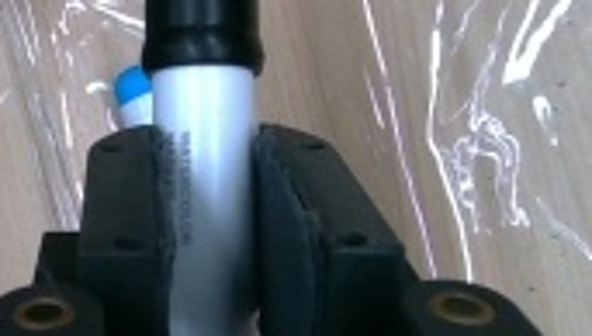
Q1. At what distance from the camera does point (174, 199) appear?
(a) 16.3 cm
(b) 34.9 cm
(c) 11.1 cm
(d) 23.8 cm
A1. (c)

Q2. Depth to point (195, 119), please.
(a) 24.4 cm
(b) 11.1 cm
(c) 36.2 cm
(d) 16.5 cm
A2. (b)

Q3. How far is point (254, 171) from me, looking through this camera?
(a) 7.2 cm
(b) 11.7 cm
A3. (b)

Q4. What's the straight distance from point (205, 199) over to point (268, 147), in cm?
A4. 1.2 cm.

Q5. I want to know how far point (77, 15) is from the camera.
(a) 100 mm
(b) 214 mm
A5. (b)

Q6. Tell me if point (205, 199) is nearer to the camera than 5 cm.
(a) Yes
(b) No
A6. (b)

